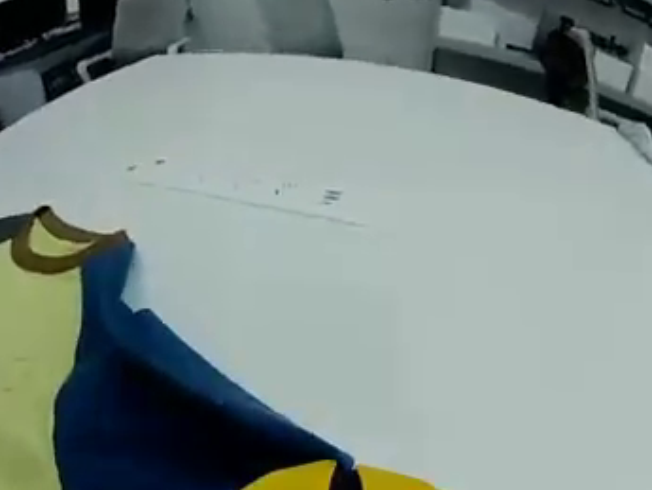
the point at (x=138, y=390) camera range: 18.3 centimetres.
the point at (x=303, y=377) camera distance: 21.2 centimetres.
the point at (x=133, y=108) vs the point at (x=6, y=369) closest: The point at (x=6, y=369).
d(the point at (x=133, y=108), the point at (x=8, y=216)): 30.9 centimetres.
